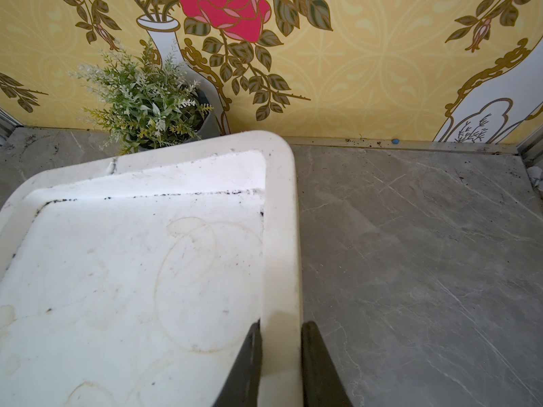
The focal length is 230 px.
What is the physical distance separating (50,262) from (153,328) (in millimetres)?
103

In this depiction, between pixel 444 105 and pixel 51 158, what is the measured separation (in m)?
0.808

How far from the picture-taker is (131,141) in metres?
0.310

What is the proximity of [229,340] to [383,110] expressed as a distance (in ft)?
1.433

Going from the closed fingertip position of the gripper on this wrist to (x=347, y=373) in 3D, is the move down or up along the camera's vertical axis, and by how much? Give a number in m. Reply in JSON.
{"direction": "down", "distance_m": 0.157}

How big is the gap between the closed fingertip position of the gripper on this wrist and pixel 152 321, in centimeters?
7.2

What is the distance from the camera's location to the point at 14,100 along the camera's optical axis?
52.6 centimetres

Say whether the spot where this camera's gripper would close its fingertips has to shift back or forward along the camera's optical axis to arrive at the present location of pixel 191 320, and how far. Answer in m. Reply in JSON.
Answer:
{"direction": "forward", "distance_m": 0.024}

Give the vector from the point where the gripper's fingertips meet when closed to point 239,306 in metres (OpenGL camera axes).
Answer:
(-0.019, 0.003, -0.021)

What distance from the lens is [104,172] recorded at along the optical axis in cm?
16.6

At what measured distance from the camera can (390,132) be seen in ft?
1.469

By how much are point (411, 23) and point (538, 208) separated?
35.1 cm

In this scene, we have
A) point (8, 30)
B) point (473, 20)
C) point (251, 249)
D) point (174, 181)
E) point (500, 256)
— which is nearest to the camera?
point (251, 249)

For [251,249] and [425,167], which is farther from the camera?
[425,167]

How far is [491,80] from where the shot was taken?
1.145ft

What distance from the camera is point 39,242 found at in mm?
176

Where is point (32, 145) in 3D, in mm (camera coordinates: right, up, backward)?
(-557, 125, -556)

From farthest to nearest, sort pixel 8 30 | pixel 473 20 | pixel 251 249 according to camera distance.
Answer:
1. pixel 8 30
2. pixel 473 20
3. pixel 251 249

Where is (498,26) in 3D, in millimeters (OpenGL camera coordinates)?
(294, 214, -292)

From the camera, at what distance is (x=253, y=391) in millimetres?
64

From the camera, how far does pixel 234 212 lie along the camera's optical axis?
14.4cm

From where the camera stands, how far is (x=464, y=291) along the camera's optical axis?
1.060 feet

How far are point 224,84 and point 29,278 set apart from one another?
36.9cm

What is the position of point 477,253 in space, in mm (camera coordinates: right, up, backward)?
(318, -72, -344)

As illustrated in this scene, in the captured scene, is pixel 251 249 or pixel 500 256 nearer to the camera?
pixel 251 249

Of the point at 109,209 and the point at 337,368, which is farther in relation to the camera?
the point at 337,368

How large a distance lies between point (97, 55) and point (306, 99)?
0.373 metres
